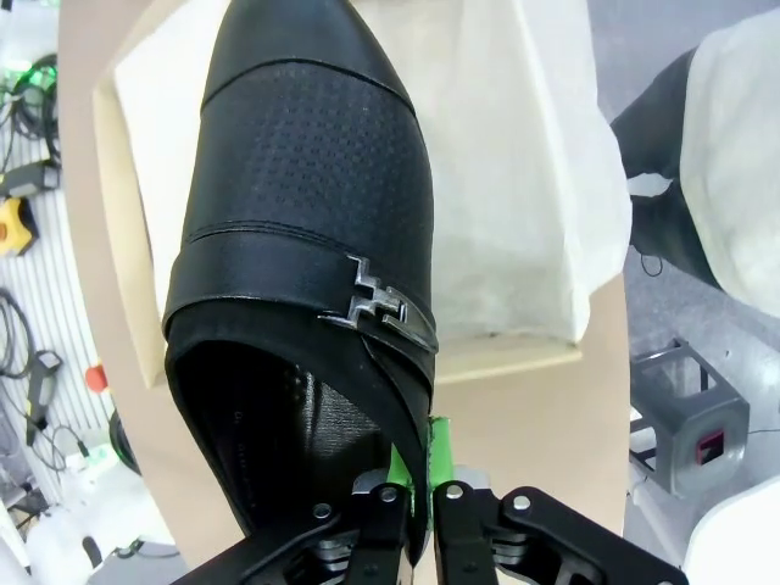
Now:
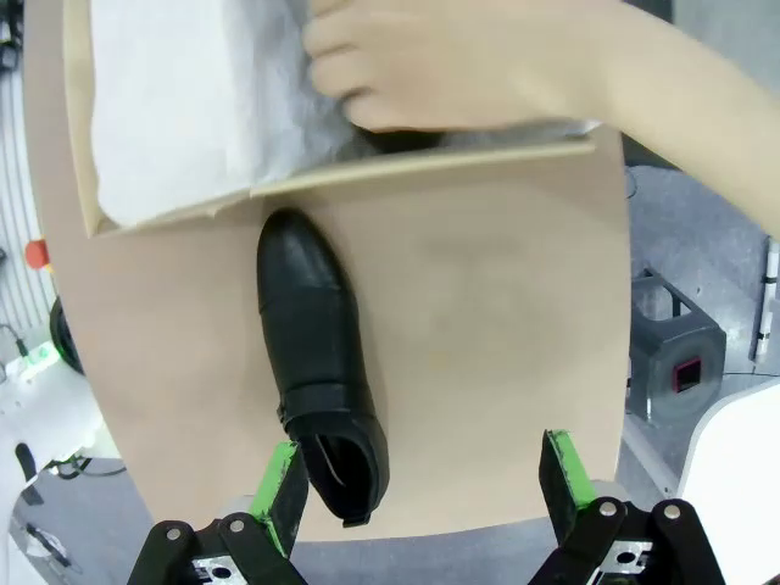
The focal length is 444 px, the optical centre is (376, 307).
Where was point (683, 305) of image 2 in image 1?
[709, 376]
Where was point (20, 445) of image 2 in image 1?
[86, 538]
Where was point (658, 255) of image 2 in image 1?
[686, 323]
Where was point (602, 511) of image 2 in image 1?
on the gripper
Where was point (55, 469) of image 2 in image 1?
[116, 553]
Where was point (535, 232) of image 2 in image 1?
[540, 391]
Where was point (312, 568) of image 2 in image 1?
out of view
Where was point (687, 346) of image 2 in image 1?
[711, 421]
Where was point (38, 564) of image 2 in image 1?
out of view
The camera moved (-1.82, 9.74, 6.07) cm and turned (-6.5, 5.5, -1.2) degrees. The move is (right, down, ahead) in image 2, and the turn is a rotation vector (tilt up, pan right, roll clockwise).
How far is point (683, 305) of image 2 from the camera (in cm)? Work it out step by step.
In image 1: (709, 376)
Lens distortion: too large to triangulate
Depth ≈ 105.5 cm
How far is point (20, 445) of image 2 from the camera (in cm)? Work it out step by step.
In image 1: (86, 538)
Lens distortion: too large to triangulate
Depth ≈ 41.1 cm
